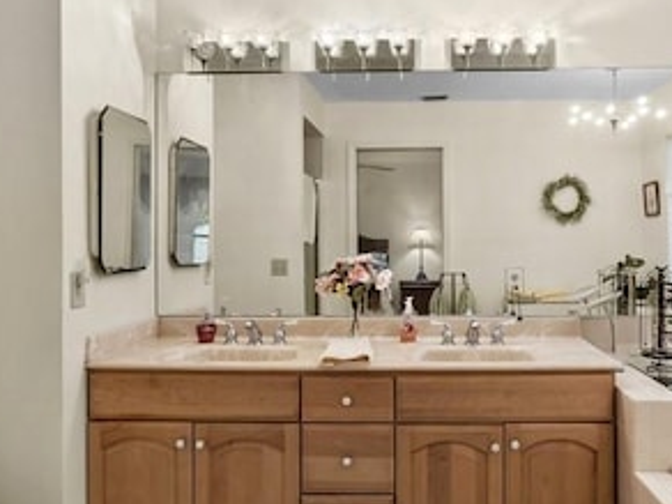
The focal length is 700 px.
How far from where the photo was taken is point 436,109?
3.08 metres

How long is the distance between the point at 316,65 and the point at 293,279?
95 centimetres

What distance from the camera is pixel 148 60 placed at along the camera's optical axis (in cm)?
309

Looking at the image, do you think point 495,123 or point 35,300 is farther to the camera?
point 495,123

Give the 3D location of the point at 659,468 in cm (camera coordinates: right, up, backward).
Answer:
(103, -69, -213)

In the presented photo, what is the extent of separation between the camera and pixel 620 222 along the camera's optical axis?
2.99 m

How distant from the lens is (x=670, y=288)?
266cm

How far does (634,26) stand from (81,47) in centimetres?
221

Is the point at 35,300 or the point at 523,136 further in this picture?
the point at 523,136

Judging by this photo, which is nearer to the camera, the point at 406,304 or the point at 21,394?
the point at 21,394

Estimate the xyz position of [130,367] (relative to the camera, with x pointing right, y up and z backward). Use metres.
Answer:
(-0.73, -0.41, -2.61)

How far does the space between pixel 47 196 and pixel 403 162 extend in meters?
1.44

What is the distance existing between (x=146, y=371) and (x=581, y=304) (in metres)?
1.82

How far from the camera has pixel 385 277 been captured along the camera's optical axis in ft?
10.1

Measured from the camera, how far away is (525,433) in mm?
2438

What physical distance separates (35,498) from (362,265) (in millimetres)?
1490

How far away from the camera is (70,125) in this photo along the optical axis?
250 cm

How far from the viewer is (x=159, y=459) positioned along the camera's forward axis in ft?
8.60

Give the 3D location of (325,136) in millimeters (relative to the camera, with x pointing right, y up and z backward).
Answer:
(-34, 513, -3136)

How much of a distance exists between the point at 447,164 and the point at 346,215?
50cm

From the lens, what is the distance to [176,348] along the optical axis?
2943 mm
